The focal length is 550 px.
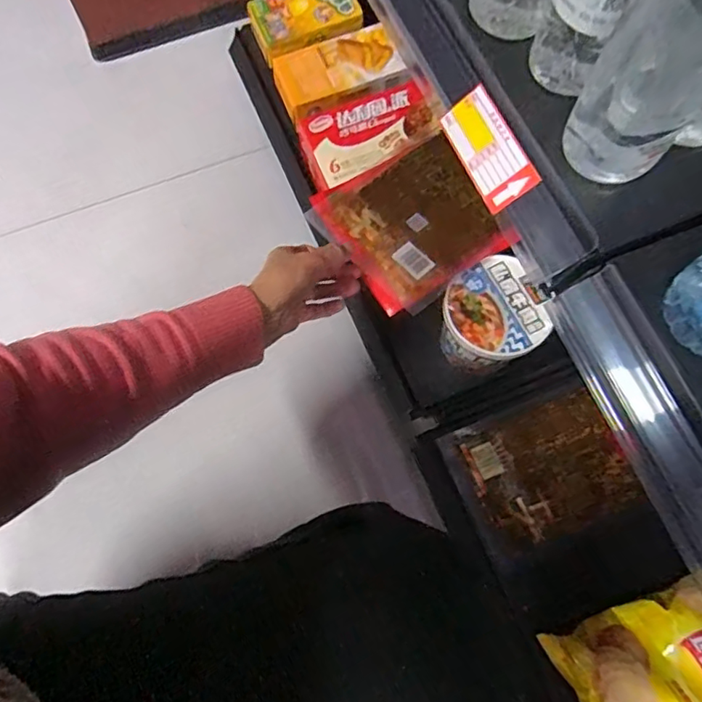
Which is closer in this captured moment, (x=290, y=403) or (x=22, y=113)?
(x=290, y=403)

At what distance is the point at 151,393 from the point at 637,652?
515 millimetres

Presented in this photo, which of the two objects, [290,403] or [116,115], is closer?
[290,403]

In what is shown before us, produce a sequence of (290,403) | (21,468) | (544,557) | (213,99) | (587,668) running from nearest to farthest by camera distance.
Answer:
(21,468) → (587,668) → (544,557) → (290,403) → (213,99)

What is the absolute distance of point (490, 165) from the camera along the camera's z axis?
0.42 m

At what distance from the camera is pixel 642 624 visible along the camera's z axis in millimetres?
547

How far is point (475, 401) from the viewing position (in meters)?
0.66

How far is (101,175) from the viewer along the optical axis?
87.3cm

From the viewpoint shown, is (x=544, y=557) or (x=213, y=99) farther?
(x=213, y=99)

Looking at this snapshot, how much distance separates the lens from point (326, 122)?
2.350 feet

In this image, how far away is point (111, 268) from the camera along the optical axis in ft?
3.01

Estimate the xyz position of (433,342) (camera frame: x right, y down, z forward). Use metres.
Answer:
(0.100, -0.008, 0.691)

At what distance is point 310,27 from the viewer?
31.54 inches

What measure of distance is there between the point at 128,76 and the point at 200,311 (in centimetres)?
69.6

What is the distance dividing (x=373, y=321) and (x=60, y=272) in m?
0.55

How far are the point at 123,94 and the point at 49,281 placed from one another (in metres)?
0.33

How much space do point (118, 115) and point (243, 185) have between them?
0.788ft

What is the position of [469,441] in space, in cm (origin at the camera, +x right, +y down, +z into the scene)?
(13.6, 10.8, 64.4)

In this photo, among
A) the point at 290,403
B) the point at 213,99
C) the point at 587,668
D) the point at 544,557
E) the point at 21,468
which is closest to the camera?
the point at 21,468

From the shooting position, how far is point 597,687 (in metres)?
0.52

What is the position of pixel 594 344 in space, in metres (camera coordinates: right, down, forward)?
(0.274, -0.005, 0.644)

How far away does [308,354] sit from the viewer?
27.93 inches

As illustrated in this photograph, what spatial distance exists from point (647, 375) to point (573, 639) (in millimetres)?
286
